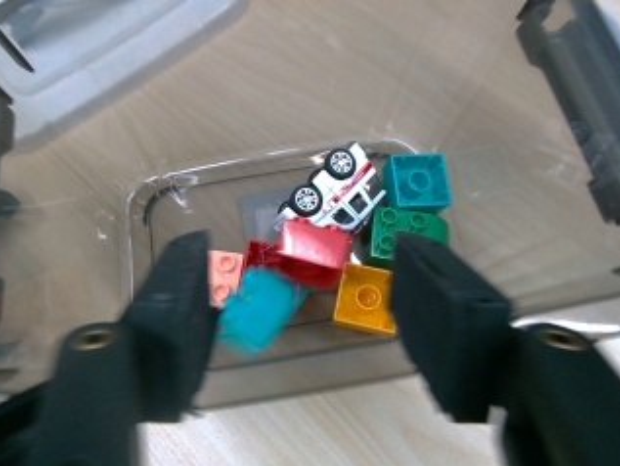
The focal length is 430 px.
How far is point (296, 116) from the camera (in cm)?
29.4
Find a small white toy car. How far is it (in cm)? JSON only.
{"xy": [335, 196], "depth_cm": 22.5}
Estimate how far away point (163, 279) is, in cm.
8.1
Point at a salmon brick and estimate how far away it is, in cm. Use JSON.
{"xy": [225, 277], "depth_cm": 23.1}
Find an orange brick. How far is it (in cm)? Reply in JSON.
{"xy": [364, 298], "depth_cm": 22.3}
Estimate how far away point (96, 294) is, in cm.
25.8
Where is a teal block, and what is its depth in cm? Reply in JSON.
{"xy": [261, 312], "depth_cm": 21.5}
